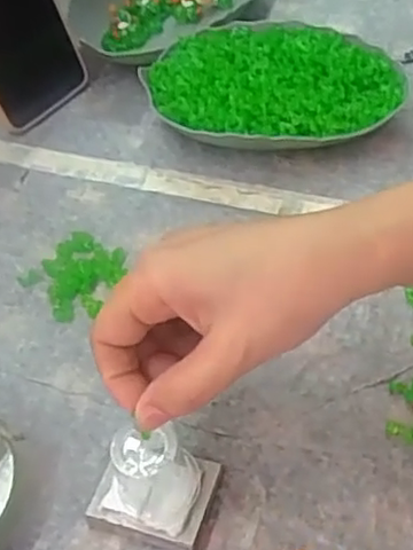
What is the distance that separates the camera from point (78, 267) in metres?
0.424

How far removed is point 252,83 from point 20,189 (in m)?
0.164

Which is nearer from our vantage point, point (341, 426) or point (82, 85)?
point (341, 426)

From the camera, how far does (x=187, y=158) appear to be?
0.482 m

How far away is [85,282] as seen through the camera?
41.7 cm

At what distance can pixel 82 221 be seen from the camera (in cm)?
45.4

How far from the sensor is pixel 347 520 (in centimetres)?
31.8

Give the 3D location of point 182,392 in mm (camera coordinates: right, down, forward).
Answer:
(-9, 45, 283)

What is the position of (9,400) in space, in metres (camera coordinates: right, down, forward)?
(-0.099, 0.063, 0.376)

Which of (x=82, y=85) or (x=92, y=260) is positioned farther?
(x=82, y=85)

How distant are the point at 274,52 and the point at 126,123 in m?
0.111

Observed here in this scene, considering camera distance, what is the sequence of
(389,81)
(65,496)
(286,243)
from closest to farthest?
1. (286,243)
2. (65,496)
3. (389,81)

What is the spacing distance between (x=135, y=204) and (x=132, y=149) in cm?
5.5

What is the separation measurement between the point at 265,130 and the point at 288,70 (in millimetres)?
52

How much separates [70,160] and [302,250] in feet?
0.863

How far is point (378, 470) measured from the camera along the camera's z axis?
0.331 meters

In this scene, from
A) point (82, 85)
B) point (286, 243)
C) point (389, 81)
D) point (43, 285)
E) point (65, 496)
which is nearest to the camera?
point (286, 243)

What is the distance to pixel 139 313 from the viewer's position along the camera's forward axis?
11.21 inches

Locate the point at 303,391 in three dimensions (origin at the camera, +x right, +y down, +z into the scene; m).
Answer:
(0.048, 0.057, 0.362)

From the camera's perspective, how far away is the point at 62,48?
53.0cm

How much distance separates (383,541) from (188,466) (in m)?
0.089

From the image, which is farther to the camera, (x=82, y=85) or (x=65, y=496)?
(x=82, y=85)

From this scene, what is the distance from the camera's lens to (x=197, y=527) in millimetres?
316
